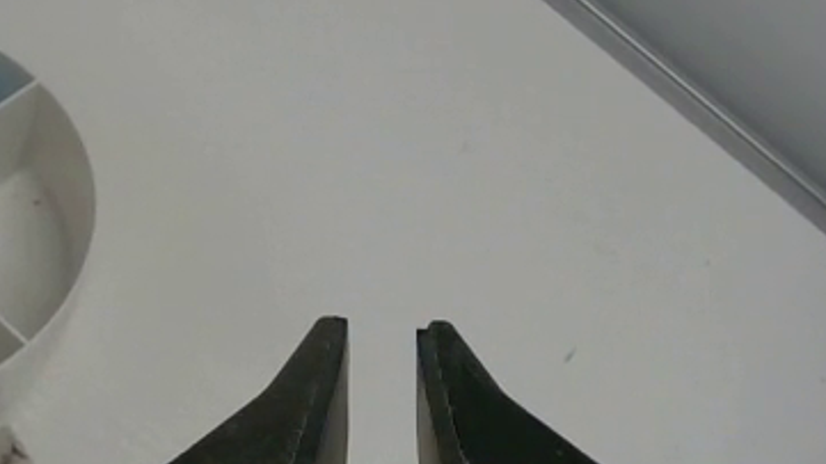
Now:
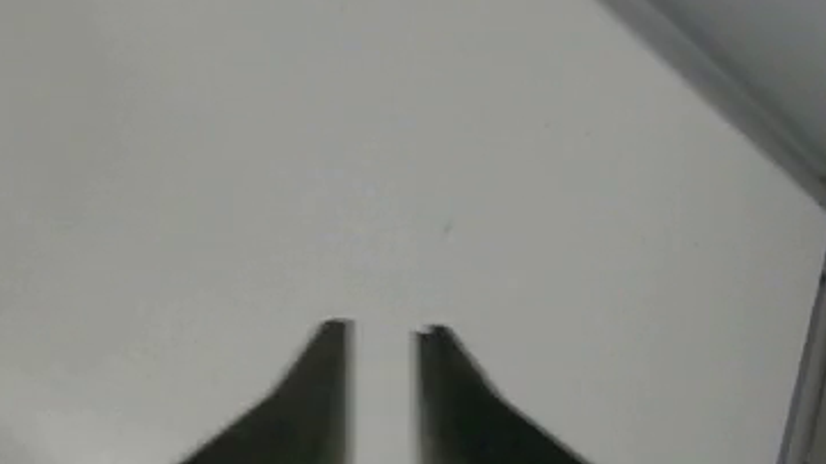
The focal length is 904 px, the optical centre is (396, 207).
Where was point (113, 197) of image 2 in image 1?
[259, 312]
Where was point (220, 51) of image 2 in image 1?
[358, 180]
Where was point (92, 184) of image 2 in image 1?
[241, 299]
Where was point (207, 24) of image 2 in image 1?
[346, 155]
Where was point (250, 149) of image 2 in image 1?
[385, 271]
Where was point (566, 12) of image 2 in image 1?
[680, 148]
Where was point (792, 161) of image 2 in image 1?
out of view
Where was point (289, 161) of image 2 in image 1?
[421, 283]
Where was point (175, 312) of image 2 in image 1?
hidden
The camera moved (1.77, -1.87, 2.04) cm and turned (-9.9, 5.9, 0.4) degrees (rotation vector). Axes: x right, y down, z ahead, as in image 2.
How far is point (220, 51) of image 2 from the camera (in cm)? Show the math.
Match in image 1: (358, 180)
Lens distortion: small
Without the rotation = (358, 180) rotated by (9.9, -5.9, -0.4) degrees = (261, 21)
Shift in x = 261 − 220 = 41 px
Pixels from centre = 261 − 396 = -135 px
Depth = (focal length × move right − pixels from centre × move ahead) / shift = (904 × 1.77 − (-135) × 2.04) / 41 = (1600.08 − (-275.4)) / 41 = 1875.48 / 41 = 45.7 cm
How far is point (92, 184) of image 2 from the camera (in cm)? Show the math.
Match in image 1: (241, 299)
Lens distortion: small
Without the rotation = (241, 299) rotated by (9.9, -5.9, -0.4) degrees = (144, 144)
Shift in x = 144 − 92 = 52 px
Pixels from centre = 144 − 396 = -252 px
Depth = (focal length × move right − pixels from centre × move ahead) / shift = (904 × 1.77 − (-252) × 2.04) / 52 = (1600.08 − (-514.08)) / 52 = 2114.16 / 52 = 40.7 cm
